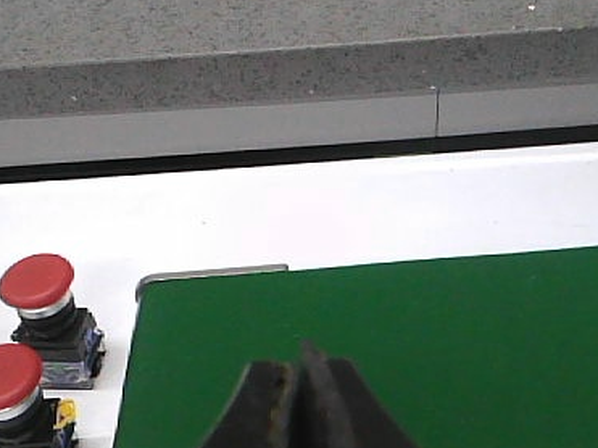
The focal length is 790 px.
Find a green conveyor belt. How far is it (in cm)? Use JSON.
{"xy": [592, 387], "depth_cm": 33.6}
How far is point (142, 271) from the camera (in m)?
0.52
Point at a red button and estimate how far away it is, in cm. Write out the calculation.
Position in the image: (37, 281)
Opposite edges: (0, 281), (71, 281)
Span in the image = 71 − 0 = 71 px
Real span ≈ 3.7 cm
Distance from the camera = focal length × real span / span in the image = 790 × 3.7 / 71 = 41.2 cm
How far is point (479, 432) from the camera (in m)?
0.32
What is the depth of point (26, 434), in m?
0.37
